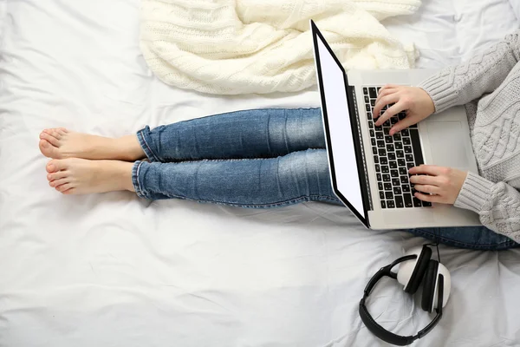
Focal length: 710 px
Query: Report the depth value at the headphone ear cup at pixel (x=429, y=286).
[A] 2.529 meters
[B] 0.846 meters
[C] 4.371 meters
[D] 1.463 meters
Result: D
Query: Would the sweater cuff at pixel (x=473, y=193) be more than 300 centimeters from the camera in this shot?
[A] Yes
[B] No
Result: B
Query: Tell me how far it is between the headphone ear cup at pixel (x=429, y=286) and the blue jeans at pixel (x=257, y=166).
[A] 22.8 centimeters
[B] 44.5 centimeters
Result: B
